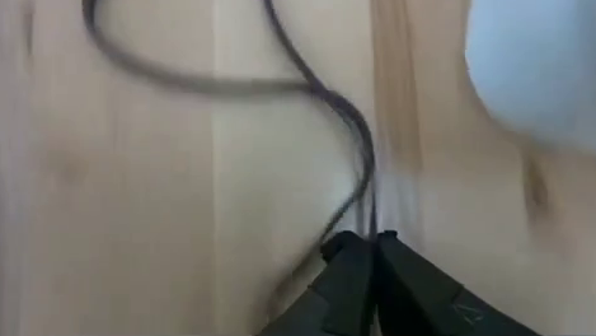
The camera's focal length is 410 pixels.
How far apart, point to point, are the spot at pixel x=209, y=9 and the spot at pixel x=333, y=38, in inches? 1.3 in
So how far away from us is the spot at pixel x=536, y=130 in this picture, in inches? 4.5 in
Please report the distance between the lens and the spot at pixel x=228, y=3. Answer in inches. 4.5 in
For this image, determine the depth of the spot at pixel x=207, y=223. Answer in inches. 4.1 in
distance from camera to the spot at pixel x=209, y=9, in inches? 4.5 in
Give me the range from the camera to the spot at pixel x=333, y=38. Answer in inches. 4.5 in
